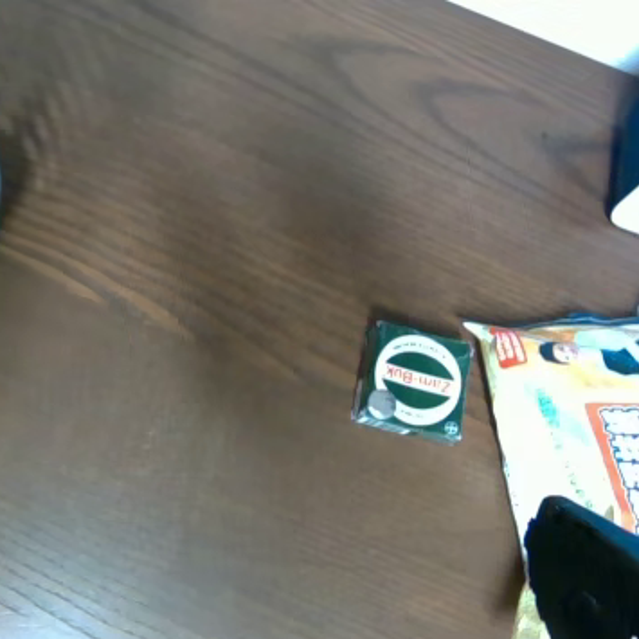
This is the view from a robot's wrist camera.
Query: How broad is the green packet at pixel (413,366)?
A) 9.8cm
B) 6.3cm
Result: B
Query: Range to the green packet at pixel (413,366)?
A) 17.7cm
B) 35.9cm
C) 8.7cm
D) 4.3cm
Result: B
